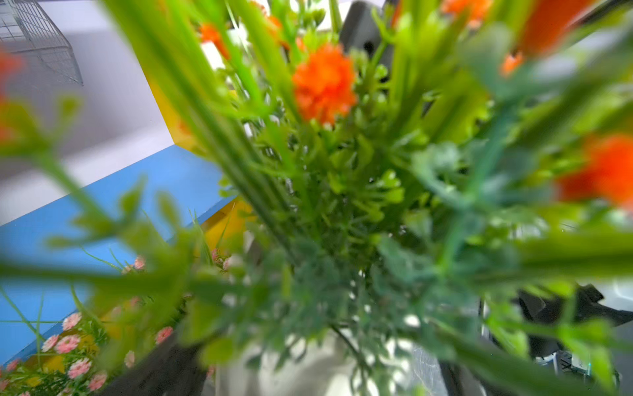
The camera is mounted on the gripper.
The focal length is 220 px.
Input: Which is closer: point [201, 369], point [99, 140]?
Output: point [201, 369]
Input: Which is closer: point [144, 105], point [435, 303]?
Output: point [435, 303]
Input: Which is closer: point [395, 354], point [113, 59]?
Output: point [395, 354]
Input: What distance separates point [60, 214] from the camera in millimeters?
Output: 295
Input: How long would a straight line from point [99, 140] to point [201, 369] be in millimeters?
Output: 601
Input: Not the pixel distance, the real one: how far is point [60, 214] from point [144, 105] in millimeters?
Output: 324
